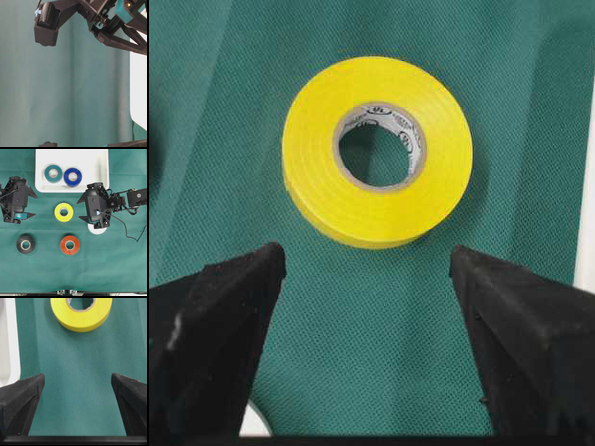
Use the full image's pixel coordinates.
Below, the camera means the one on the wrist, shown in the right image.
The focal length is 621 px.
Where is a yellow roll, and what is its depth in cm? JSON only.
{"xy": [318, 182], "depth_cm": 22.8}
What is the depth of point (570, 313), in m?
0.099
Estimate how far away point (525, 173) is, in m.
0.264
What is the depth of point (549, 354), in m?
0.091
